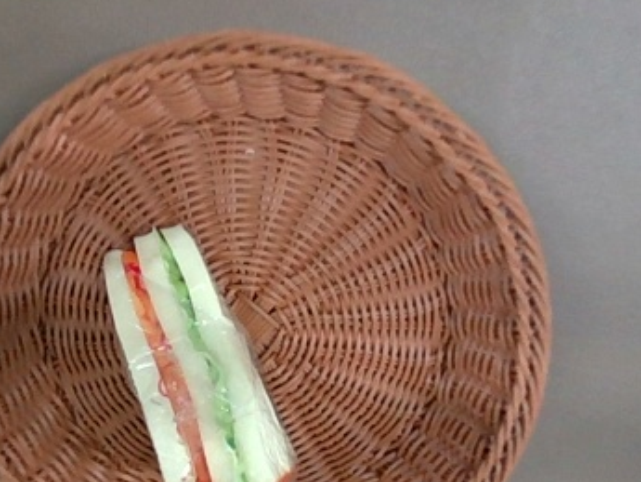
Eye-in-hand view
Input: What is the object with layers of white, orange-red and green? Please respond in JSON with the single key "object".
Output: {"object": "sandwich"}
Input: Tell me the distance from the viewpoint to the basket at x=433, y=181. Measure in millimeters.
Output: roughly 352 mm
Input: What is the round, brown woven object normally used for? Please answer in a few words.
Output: Holding or serving items
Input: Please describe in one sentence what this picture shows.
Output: A sandwich in clear wrapping lies in a round, brown woven basket on a plain grey surface.
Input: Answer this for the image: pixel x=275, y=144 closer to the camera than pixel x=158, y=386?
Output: no
